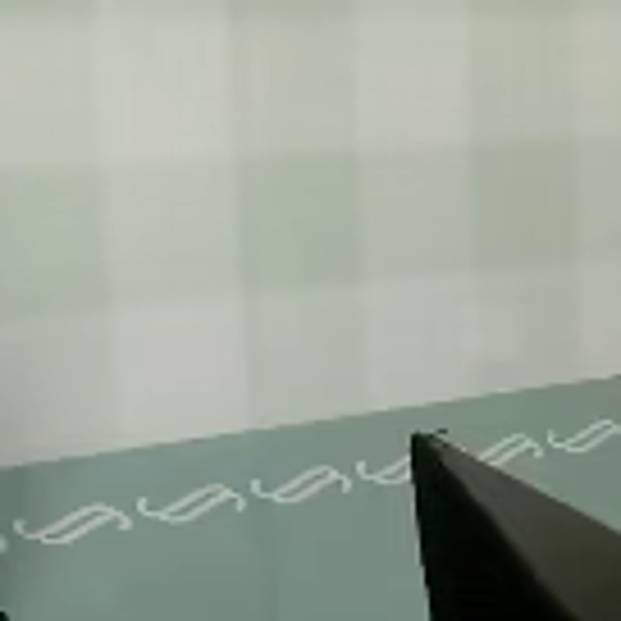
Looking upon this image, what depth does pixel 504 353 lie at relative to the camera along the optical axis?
35.3 cm

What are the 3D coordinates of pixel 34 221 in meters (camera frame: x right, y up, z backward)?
(-0.073, 0.024, -0.284)

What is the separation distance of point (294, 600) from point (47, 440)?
91 mm

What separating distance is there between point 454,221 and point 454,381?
0.162 ft

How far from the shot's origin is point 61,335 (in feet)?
0.95

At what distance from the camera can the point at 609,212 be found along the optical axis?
367 mm

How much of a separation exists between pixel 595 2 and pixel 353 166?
0.331 ft

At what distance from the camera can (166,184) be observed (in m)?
0.30

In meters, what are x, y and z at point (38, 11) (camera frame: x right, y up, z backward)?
(-0.071, 0.078, -0.280)

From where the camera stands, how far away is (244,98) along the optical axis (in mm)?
307

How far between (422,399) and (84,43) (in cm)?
14.7

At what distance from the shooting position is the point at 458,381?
34.7 cm

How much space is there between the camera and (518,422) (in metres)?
0.36

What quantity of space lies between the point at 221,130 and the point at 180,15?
0.108 feet

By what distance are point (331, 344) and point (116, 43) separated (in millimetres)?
106

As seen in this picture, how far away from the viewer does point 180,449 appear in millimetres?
308

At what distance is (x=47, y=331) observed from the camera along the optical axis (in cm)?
28.8

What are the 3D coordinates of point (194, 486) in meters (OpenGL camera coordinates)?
(-0.033, -0.050, -0.311)
